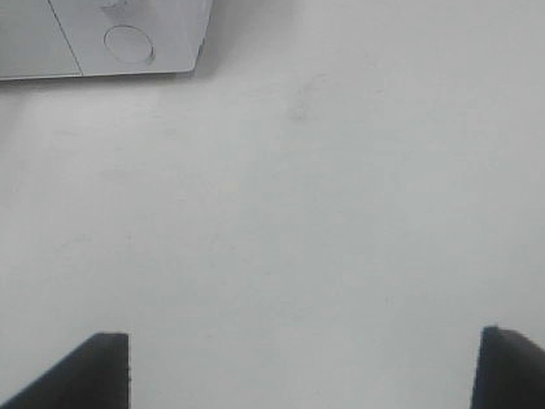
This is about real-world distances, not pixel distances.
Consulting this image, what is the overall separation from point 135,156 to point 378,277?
204 millimetres

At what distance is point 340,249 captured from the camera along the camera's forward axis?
40.9 cm

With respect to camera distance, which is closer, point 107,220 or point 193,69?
point 107,220

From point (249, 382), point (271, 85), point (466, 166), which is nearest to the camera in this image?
point (249, 382)

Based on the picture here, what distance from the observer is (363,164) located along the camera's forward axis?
453 millimetres

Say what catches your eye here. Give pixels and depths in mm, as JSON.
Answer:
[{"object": "bare table", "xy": [314, 222], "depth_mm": 425}, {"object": "microwave", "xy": [43, 0], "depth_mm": 465}]

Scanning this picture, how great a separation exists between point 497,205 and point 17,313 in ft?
1.015

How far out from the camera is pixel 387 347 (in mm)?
362

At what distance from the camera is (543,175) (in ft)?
1.403

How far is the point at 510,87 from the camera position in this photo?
0.485 m

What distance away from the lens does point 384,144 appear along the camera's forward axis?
0.462 metres

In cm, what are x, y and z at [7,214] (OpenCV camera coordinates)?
(-18.3, 0.7, 46.0)

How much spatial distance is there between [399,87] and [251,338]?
235 mm

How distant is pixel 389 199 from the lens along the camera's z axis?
430 millimetres

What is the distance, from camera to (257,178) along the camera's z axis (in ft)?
1.495

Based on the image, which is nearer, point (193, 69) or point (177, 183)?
point (177, 183)

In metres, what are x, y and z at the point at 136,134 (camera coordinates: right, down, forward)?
(-0.103, -0.053, 0.498)

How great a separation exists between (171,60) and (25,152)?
0.130m
